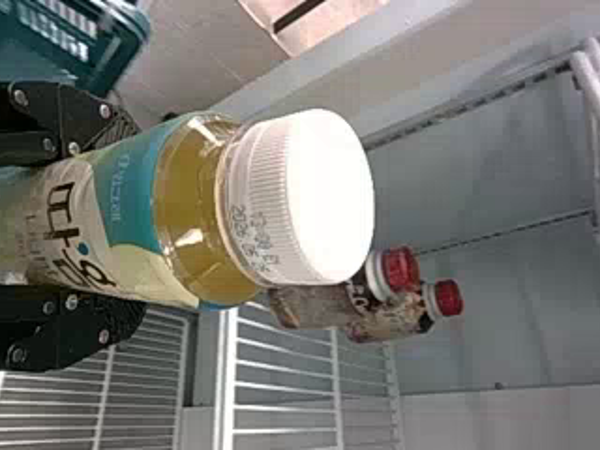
Query: Is the bottle at (190,216) out past 200 mm from the camera? If something is missing from the image, reply "NOT_FOUND".
Result: no
Query: Tell me the distance between the camera and pixel (494,92). I need it in millimetres. Tell me briefly.
Result: The camera sees pixel (494,92) at a depth of 317 mm.
Query: Guess how far pixel (535,233) is from the lens. I need it in millimetres. Answer in a sentence.
Result: From where the picture was taken, pixel (535,233) is about 543 mm away.
